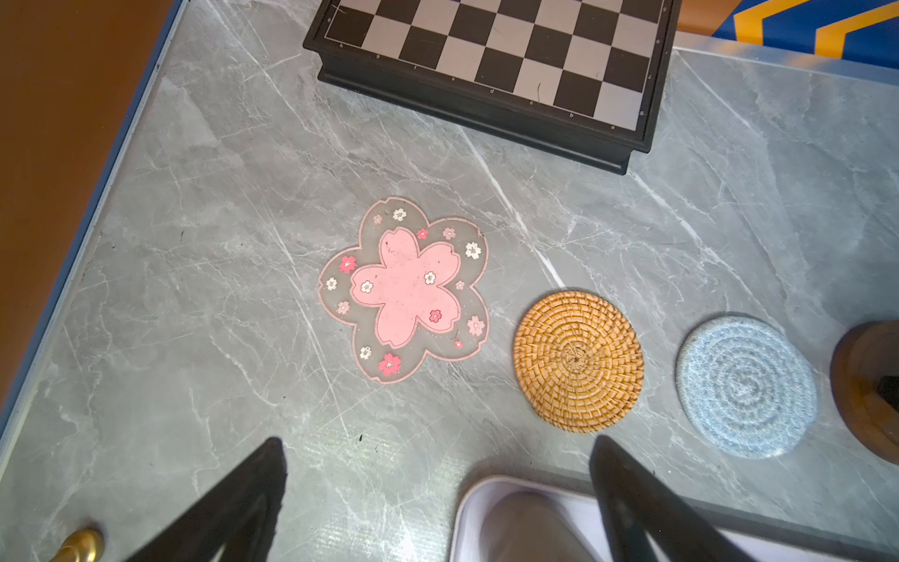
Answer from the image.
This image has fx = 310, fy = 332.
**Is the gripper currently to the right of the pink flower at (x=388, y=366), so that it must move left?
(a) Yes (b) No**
a

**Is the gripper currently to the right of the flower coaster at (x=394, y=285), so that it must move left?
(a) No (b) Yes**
b

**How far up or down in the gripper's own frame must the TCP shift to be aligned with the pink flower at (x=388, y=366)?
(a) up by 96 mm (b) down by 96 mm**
b

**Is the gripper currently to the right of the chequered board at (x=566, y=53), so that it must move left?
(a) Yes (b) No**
b

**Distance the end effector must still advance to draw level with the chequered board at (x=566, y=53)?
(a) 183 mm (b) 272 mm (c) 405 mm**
b

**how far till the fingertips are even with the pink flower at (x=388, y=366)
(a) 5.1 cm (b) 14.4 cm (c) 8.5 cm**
b

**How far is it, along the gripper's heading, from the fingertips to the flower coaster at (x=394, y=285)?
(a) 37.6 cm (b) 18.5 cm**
b

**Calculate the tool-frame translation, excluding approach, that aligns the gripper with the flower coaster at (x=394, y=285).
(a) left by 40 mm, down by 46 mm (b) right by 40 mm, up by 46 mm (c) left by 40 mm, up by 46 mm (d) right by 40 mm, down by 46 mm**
a

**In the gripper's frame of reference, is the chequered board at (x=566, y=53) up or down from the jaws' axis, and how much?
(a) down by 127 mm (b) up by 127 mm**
b

